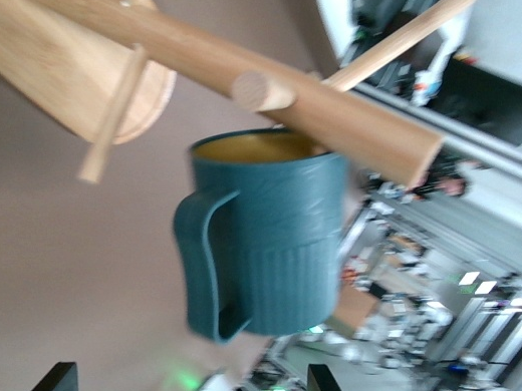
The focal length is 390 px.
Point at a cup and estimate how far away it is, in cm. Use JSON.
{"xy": [257, 230], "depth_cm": 17.6}
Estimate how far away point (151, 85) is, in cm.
40.8
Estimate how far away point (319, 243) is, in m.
0.182
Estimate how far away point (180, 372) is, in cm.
106.7
